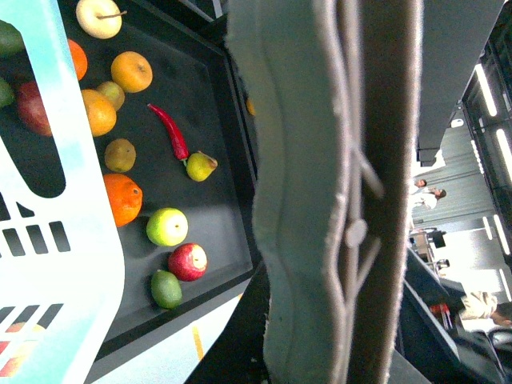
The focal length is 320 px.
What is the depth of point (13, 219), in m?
0.247
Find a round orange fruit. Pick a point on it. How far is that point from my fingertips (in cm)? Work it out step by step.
Where the fingertips would meet: at (283, 262), depth ≈ 10.2 cm
Round orange fruit: at (125, 194), depth ≈ 53.4 cm
Ahead = object depth - fingertip depth = 53.4 - 10.2 = 43.2 cm
Right of the fingertips ≈ -22.7 cm
Down from the fingertips ≈ -2.3 cm
Straight-line distance = √(ahead² + right² + down²) = √(43.2² + (-22.7)² + (-2.3)²) = 48.9 cm
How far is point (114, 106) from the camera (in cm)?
60.5
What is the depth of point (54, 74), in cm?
18.9
